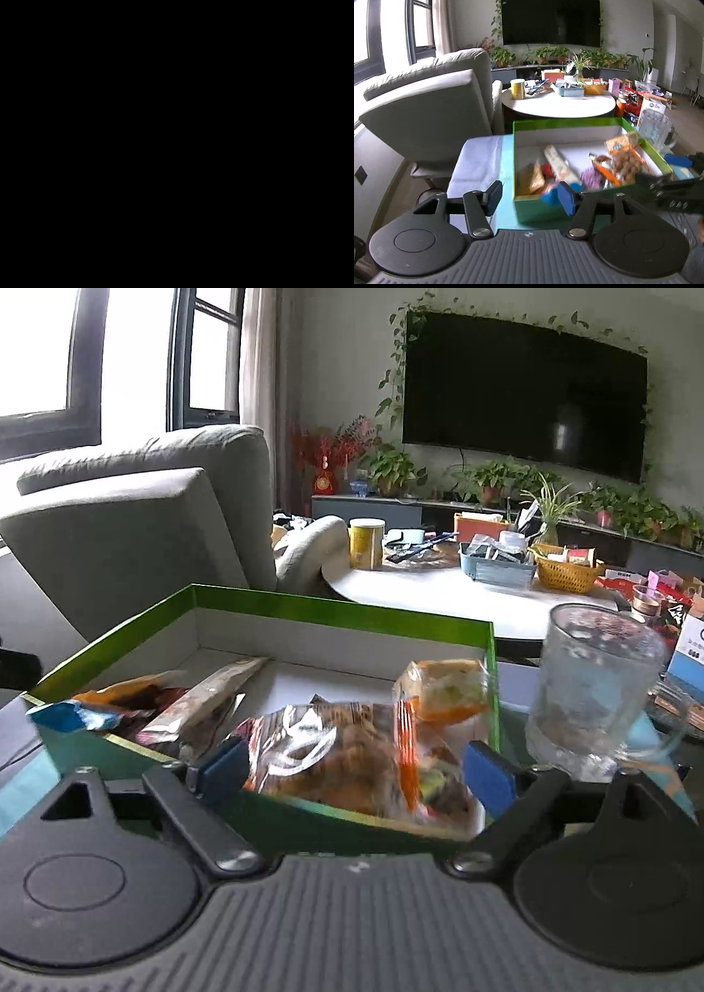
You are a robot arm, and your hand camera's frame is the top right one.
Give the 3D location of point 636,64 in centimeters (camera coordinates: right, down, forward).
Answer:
(200.9, -155.2, 228.1)

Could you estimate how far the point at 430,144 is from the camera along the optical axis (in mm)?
642

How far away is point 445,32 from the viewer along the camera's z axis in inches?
60.48

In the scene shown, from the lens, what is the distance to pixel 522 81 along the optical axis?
913mm

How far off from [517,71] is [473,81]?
194.6 cm

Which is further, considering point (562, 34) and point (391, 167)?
point (562, 34)

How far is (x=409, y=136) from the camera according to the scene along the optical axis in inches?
22.26

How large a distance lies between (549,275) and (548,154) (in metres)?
0.298

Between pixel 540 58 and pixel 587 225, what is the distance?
2441 mm

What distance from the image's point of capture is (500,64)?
2.090m

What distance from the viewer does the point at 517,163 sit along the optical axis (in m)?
0.341

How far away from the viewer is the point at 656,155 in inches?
9.60

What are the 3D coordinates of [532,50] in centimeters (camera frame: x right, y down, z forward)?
(6.1, -146.9, 217.9)

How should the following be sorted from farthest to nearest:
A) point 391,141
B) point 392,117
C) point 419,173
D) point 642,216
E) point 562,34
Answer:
1. point 562,34
2. point 419,173
3. point 391,141
4. point 392,117
5. point 642,216

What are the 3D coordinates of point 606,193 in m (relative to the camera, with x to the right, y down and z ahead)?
(0.104, 0.061, 0.196)

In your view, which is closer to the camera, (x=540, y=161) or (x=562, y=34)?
(x=540, y=161)

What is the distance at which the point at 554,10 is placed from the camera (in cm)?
177.1

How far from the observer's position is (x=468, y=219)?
0.069 m

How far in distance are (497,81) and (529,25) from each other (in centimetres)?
161.7

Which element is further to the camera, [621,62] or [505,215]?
[621,62]

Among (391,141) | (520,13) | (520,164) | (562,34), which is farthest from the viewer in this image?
(562,34)

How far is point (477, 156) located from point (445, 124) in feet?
0.936

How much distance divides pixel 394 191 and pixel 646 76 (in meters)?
3.913
